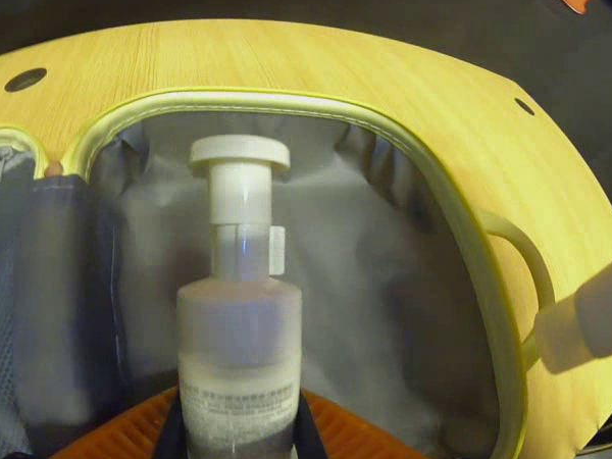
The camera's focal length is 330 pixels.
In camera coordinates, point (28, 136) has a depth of 5.2 inches.
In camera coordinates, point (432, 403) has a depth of 7.0 inches.
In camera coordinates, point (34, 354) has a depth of 3.1 inches.
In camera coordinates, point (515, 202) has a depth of 13.6 inches.
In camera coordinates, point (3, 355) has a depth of 3.5 inches.
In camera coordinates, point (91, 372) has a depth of 3.6 inches.
